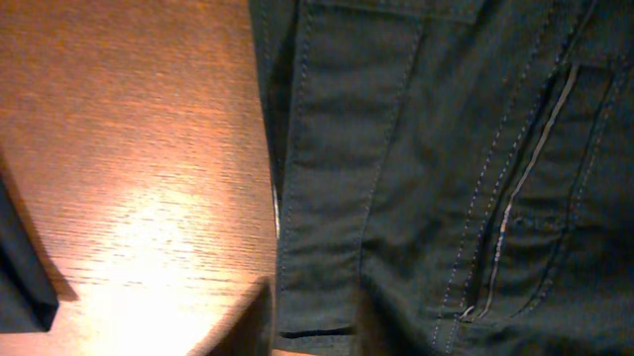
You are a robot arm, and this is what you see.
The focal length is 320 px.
how far away is point column 548, row 196 from the camera in this shot
Answer in millimeters.
157 mm
Is the separation between point column 381, row 286 and the camera under 300 mm?
yes
What distance is there between point column 276, row 210 and point column 30, row 235 in millimeters?
153 mm
How far is point column 70, row 141 from where the picture was taken in millimeters?
162 mm
Say the depth of point column 427, row 273. Answer in millimeters.
181 mm
Point column 548, row 196 and point column 70, row 141: distance in millimeters?
241 mm
camera to point column 267, row 169 distance pls
Answer in millimeters.
162 mm
Camera distance of point column 276, row 210 in millimeters?
167 mm
